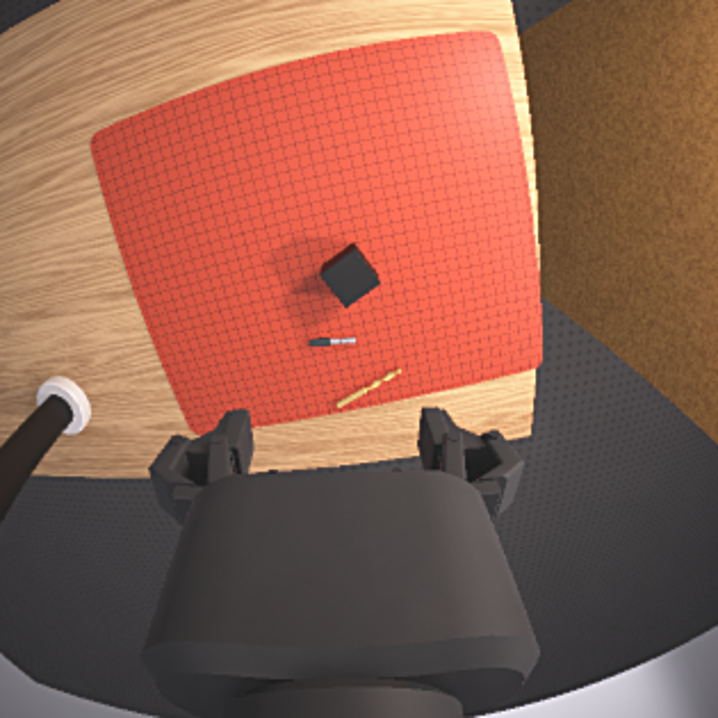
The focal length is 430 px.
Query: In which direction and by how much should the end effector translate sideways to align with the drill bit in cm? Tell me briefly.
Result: Maybe 3.7 cm right.
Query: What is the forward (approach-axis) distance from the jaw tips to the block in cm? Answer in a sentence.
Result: It's 28.1 cm.
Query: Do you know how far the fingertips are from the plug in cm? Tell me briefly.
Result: Estimated at 33.2 cm.
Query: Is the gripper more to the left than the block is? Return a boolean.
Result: True
